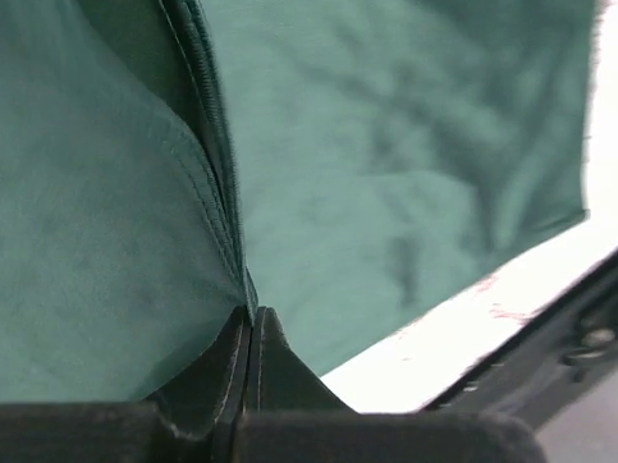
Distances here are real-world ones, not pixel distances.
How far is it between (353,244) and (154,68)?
12.3 centimetres

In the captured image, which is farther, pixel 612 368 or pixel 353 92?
pixel 612 368

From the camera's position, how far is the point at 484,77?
23.7 cm

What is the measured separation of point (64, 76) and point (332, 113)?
3.95 inches

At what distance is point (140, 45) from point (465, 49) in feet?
0.46

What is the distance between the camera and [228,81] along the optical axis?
177 mm

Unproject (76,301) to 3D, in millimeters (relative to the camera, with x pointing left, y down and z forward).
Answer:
(87, 26, 180)

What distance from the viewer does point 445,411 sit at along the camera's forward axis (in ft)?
1.17

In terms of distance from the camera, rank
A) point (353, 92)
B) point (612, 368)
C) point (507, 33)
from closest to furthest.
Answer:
point (353, 92), point (507, 33), point (612, 368)

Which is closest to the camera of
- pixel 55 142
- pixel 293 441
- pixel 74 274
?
pixel 293 441

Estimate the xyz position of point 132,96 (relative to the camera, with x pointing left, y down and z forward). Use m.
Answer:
(0.057, -0.044, 0.160)

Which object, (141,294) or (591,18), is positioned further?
(591,18)

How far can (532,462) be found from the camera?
0.03 meters

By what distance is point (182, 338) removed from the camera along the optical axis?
8.11 inches

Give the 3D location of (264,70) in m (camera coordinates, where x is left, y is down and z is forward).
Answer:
(0.016, -0.058, 0.182)

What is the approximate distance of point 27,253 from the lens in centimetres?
16.7

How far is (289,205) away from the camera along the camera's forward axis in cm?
21.3

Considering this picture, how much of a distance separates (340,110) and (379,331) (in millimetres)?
132

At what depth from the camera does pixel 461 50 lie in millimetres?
224

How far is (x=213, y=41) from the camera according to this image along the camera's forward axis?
16.9cm

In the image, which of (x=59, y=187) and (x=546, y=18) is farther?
(x=546, y=18)

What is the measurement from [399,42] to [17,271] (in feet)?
0.56
